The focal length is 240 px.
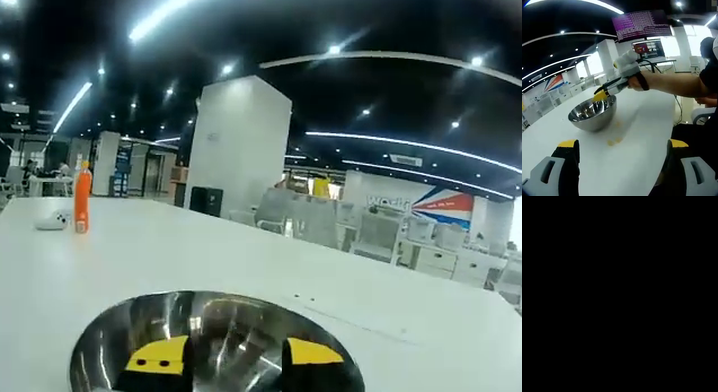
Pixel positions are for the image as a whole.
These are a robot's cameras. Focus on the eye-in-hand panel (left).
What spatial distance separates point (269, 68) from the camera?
10.234 ft

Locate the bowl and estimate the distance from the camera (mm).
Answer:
(239,321), 197 mm

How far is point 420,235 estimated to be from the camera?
185.8cm

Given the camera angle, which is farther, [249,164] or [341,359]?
[249,164]

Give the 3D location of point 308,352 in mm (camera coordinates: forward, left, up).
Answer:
(82, -21, -64)

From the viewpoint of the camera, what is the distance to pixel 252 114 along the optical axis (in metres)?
3.117

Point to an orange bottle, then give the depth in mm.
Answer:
(81, 203), 582 mm

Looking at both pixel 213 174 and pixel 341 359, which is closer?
pixel 341 359

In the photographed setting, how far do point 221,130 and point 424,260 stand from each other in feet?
9.658

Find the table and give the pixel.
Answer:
(13, 293)

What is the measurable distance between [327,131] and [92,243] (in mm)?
5276

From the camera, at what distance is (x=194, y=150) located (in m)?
3.503

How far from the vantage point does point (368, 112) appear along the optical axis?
3882 mm

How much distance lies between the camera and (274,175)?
3675mm

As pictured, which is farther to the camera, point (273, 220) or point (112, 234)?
point (273, 220)

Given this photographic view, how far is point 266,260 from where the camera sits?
0.677 m

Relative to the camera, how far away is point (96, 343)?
0.368 feet

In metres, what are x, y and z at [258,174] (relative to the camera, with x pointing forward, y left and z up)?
(3.360, 0.029, 0.304)

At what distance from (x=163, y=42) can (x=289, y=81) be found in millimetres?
1949

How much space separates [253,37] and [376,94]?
2.051 meters
